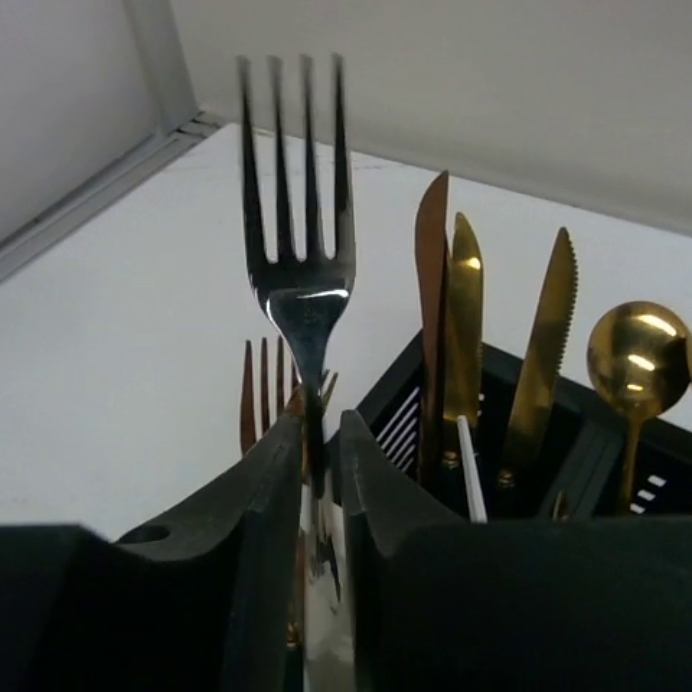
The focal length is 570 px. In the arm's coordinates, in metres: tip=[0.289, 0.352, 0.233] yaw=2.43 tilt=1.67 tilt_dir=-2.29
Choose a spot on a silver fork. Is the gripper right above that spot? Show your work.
Silver fork: at (302, 294)
Going straight down, the gripper lands at: (358, 669)
Error right in the image ~ -0.002 m
Error up in the image ~ 0.015 m
Image right, in the arm's axes = (cos(yaw), sin(yaw)) = (cos(2.43), sin(2.43)) = (-0.757, 0.653)
Image up, in the arm's axes = (-sin(yaw), cos(yaw)) = (-0.653, -0.757)
Move = error right * image right + error up * image up = -0.002 * (-0.757, 0.653) + 0.015 * (-0.653, -0.757) = (-0.008, -0.013) m
New position = tip + move = (0.289, 0.352) + (-0.008, -0.013) = (0.281, 0.339) m
Distance to move = sqrt((-0.008)**2 + (-0.013)**2) = 0.015 m
Lined up (within 0.02 m)? 0.015 < 0.02, so yes
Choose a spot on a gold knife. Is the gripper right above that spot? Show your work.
Gold knife: at (532, 402)
Going straight down, the gripper lands at: (358, 669)
Error right in the image ~ 0.085 m
Error up in the image ~ 0.069 m
Image right, in the arm's axes = (cos(yaw), sin(yaw)) = (cos(2.43), sin(2.43)) = (-0.757, 0.653)
Image up, in the arm's axes = (-sin(yaw), cos(yaw)) = (-0.653, -0.757)
Move = error right * image right + error up * image up = 0.085 * (-0.757, 0.653) + 0.069 * (-0.653, -0.757) = (-0.109, 0.003) m
New position = tip + move = (0.289, 0.352) + (-0.109, 0.003) = (0.180, 0.355) m
Distance to move = sqrt((-0.109)**2 + 0.003**2) = 0.109 m
Lined up (within 0.02 m)? 0.109 >= 0.02, so no
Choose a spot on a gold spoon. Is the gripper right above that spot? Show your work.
Gold spoon: at (635, 356)
Going straight down, the gripper lands at: (358, 669)
Error right in the image ~ 0.122 m
Error up in the image ~ 0.070 m
Image right, in the arm's axes = (cos(yaw), sin(yaw)) = (cos(2.43), sin(2.43)) = (-0.757, 0.653)
Image up, in the arm's axes = (-sin(yaw), cos(yaw)) = (-0.653, -0.757)
Move = error right * image right + error up * image up = 0.122 * (-0.757, 0.653) + 0.070 * (-0.653, -0.757) = (-0.138, 0.027) m
New position = tip + move = (0.289, 0.352) + (-0.138, 0.027) = (0.151, 0.379) m
Distance to move = sqrt((-0.138)**2 + 0.027**2) = 0.141 m
Lined up (within 0.02 m)? 0.141 >= 0.02, so no
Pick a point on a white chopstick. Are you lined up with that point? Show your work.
White chopstick: at (472, 476)
Going straight down, the gripper lands at: (358, 669)
Error right in the image ~ 0.058 m
Error up in the image ~ 0.051 m
Image right, in the arm's axes = (cos(yaw), sin(yaw)) = (cos(2.43), sin(2.43)) = (-0.757, 0.653)
Image up, in the arm's axes = (-sin(yaw), cos(yaw)) = (-0.653, -0.757)
Move = error right * image right + error up * image up = 0.058 * (-0.757, 0.653) + 0.051 * (-0.653, -0.757) = (-0.077, -0.001) m
New position = tip + move = (0.289, 0.352) + (-0.077, -0.001) = (0.212, 0.351) m
Distance to move = sqrt((-0.077)**2 + (-0.001)**2) = 0.077 m
Lined up (within 0.02 m)? 0.077 >= 0.02, so no
